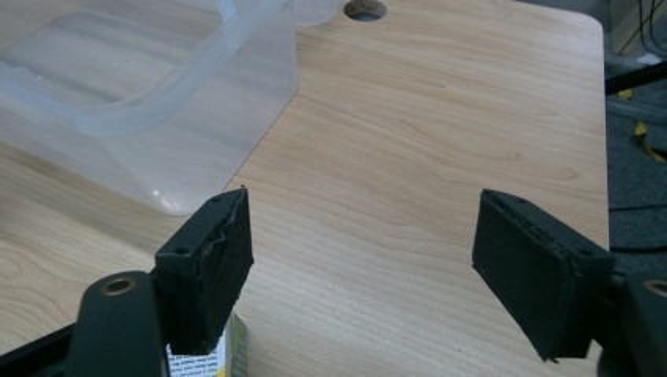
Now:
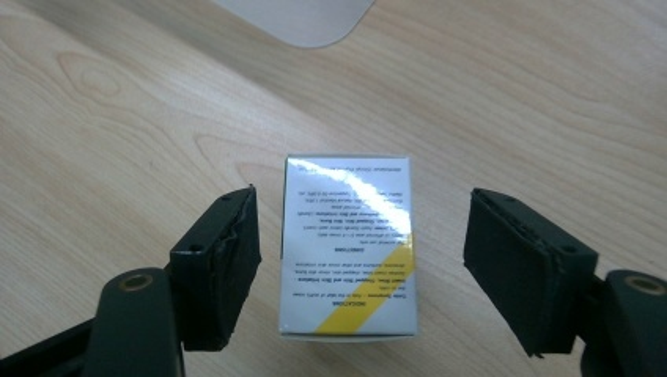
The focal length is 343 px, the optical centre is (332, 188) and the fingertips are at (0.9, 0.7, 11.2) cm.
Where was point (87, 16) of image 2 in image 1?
[4, 213]
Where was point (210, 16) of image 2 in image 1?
[106, 199]
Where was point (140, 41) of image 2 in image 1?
[45, 227]
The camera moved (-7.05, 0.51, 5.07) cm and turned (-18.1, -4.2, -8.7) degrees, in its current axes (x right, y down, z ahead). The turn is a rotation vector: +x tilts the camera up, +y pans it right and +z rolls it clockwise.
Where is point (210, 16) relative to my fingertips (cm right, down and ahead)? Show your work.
Match in image 1: (106, 199)
Lens distortion: small
With the camera's turn undone = (106, 199) rotated by (18.1, 4.2, 8.7) degrees = (138, 57)
Parallax in x = 138 - 210 = -72 px
Pixels from centre = 138 - 332 = -194 px
Depth = (focal length · move right - pixels from centre · move ahead) / parallax = (343 · (-7.05) - (-194) · 5.07) / (-72) = (-2418.15 - (-983.58)) / (-72) = -1434.57 / (-72) = 19.9 cm
Right of the camera = (x - centre x) · depth / focal length = (210 - 332) · 19.9 / 343 = -7.1 cm
Down from the camera = (y - centre y) · depth / focal length = (16 - 188) · 19.9 / 343 = -10.0 cm
Offset = (right, down, depth) - fingertips = (-7.1, -10.0, 19.9) - (0.9, 0.7, 11.2) = (-8.0, -10.7, 8.7) cm
Between the fingers? no
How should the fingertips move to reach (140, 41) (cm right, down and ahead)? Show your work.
Match in image 1: (45, 227)
Lens distortion: small
With the camera's turn undone = (45, 227) rotated by (18.1, 4.2, 8.7) degrees = (82, 77)
Parallax in x = 82 - 140 = -58 px
Pixels from centre = 82 - 332 = -250 px
Depth = (focal length · move right - pixels from centre · move ahead) / parallax = (343 · (-7.05) - (-250) · 5.07) / (-58) = (-2418.15 - (-1267.5)) / (-58) = -1150.65 / (-58) = 19.8 cm
Right of the camera ≈ -11.2 cm
Down from the camera ≈ -8.6 cm
Offset = (right, down, depth) - fingertips = (-11.2, -8.6, 19.8) - (0.9, 0.7, 11.2) = (-12.1, -9.3, 8.6) cm
Between the fingers? no
